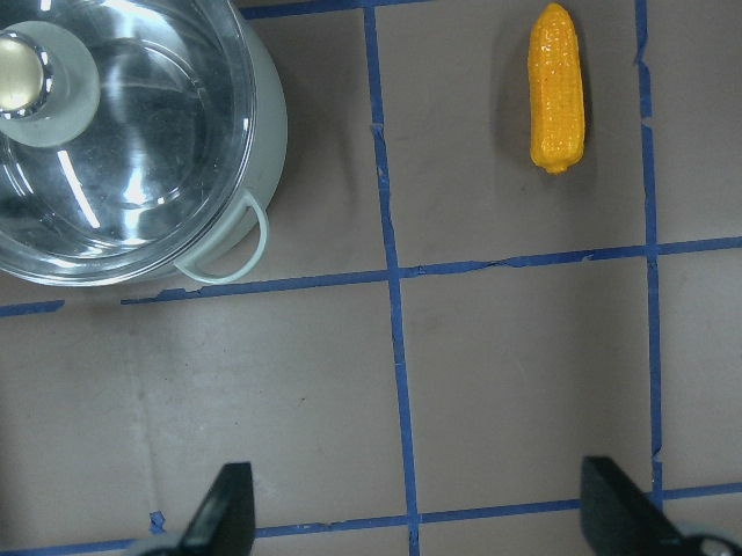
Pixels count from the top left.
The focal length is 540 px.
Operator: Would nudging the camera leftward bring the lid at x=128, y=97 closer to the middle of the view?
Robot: yes
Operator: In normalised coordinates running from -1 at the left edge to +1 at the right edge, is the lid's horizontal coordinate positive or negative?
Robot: negative
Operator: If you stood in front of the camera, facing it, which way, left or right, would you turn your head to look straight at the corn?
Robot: left
